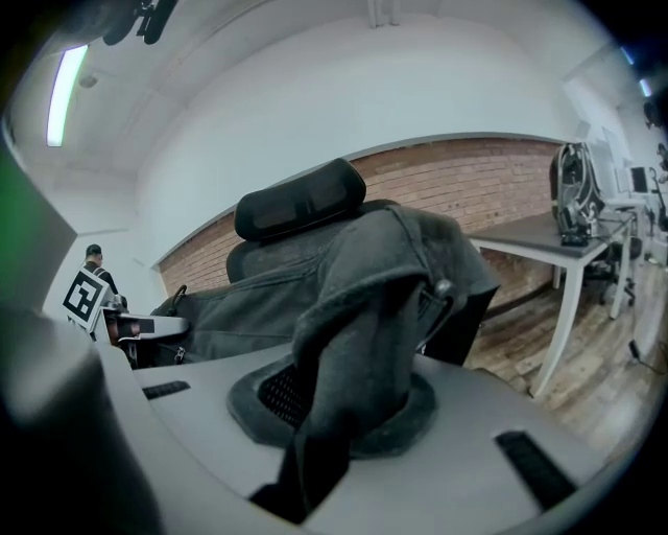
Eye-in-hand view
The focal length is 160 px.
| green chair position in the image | No green chair in this image |
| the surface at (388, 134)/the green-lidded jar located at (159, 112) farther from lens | Green-lidded jar not found |
| chair position in the image | (301, 200) |
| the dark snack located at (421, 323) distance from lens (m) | No dark snack visible |
